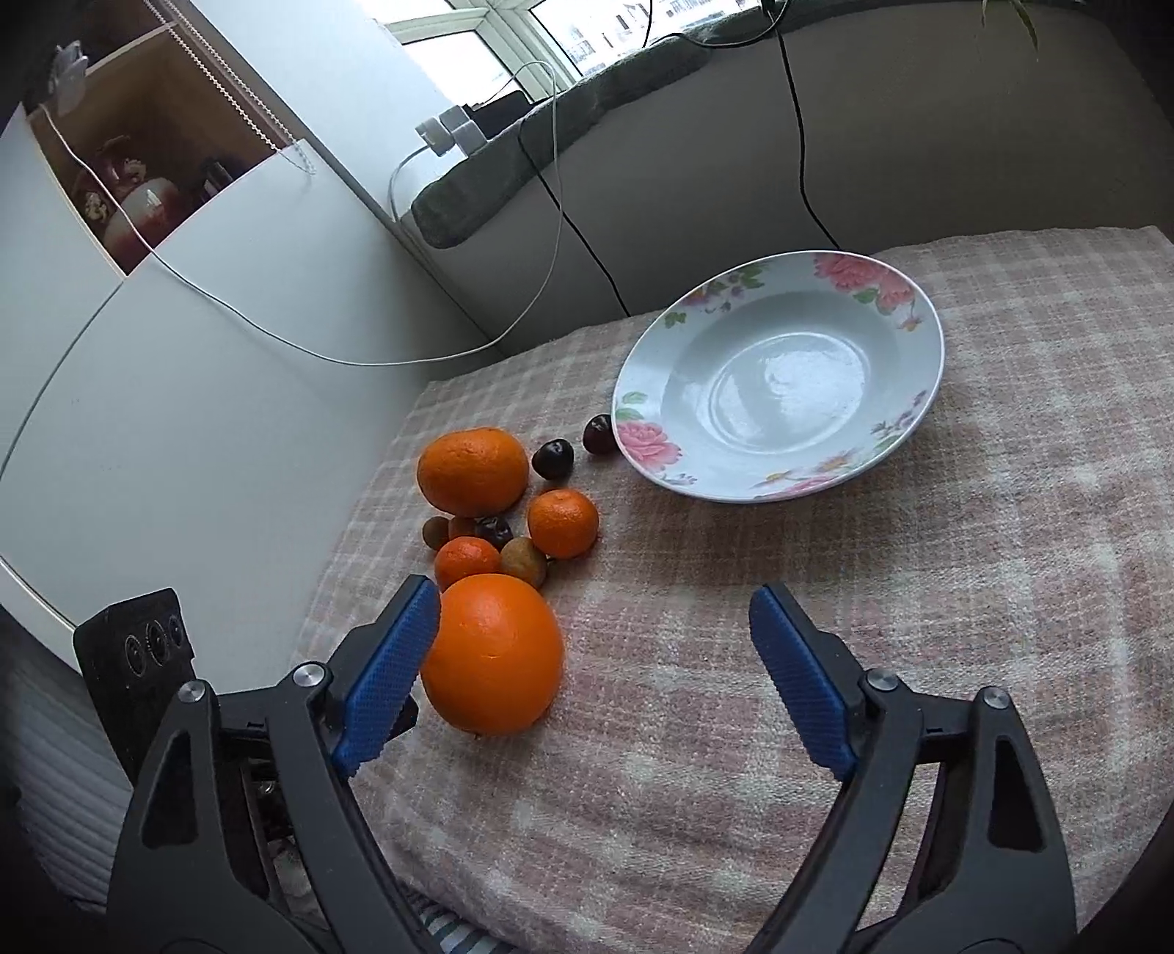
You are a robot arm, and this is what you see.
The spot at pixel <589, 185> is 9.6 cm above the table.
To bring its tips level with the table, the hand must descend 7.1 cm.
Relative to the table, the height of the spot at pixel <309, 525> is 3.6 cm.
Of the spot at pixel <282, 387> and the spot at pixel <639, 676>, the spot at pixel <639, 676> is lower.
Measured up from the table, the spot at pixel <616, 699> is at 0.0 cm.
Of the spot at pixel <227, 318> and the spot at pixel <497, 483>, the spot at pixel <227, 318> is higher.
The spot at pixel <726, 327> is 1.7 cm above the table.
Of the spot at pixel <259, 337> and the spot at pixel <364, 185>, the spot at pixel <259, 337> is lower.
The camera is 17.2 cm above the table.
